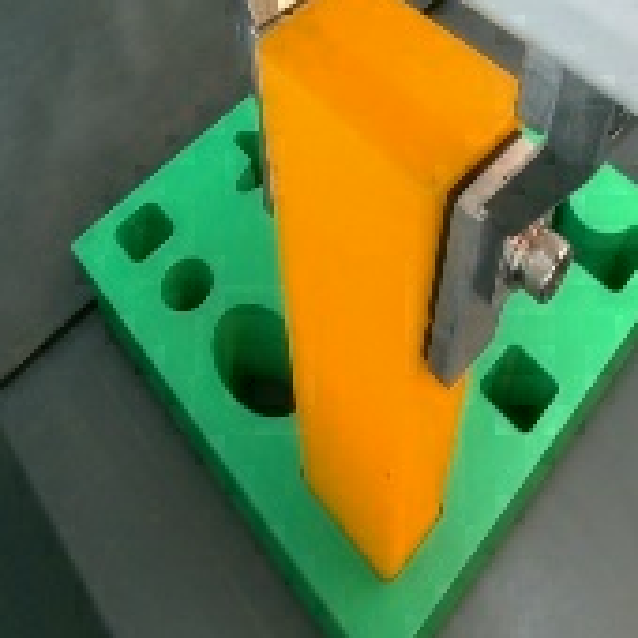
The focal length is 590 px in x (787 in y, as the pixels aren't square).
Which is closest to the camera between the green board at [133, 253] and the point at [343, 362]?
Answer: the point at [343, 362]
Which is closest to the camera between the point at [121, 24] and the point at [613, 9]?
Answer: the point at [613, 9]
Which is closest to the camera between the point at [197, 497] and the point at [73, 197]?
Answer: the point at [197, 497]
Please report the distance between the lens and the point at [167, 185].
Answer: approx. 0.332 metres
From the point at [197, 497], how far is the point at [54, 440]?
Answer: approx. 0.086 metres
Quick one: depth of the point at [54, 440]?
Answer: approx. 0.319 metres
